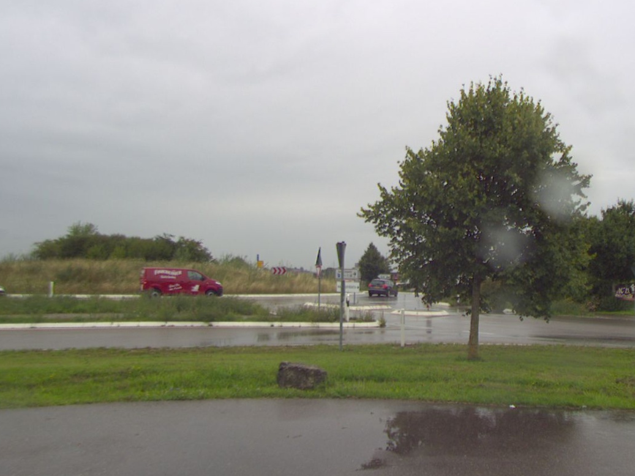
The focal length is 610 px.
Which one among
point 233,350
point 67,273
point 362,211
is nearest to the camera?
point 362,211

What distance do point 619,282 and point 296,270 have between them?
3068 centimetres

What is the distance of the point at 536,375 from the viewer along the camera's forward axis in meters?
8.11

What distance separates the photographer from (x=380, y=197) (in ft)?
42.3

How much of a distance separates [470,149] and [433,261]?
7.97 feet

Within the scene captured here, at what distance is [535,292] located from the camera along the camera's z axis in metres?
13.4

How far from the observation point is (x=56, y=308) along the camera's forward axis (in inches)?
1116

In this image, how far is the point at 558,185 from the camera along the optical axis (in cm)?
1113

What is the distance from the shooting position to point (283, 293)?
44.6m

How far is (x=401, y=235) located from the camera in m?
13.0

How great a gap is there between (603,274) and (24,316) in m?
30.3

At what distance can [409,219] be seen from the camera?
11.6 m

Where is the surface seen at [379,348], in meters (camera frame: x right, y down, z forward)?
(1.80, 3.05, 17.18)

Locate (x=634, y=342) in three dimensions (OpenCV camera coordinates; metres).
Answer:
(9.51, 3.00, 17.21)

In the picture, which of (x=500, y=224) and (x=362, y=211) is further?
(x=362, y=211)

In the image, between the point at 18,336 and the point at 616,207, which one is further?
the point at 616,207

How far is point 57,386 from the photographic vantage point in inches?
303

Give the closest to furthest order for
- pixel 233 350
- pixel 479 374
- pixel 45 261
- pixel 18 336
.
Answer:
1. pixel 479 374
2. pixel 233 350
3. pixel 18 336
4. pixel 45 261

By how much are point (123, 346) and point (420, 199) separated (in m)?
10.7

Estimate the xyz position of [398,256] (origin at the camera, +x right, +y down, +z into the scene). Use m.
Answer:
(1.87, 0.40, 13.80)

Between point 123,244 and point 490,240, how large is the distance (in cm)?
4996

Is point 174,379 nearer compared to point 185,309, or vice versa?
point 174,379

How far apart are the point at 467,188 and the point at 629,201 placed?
2861cm
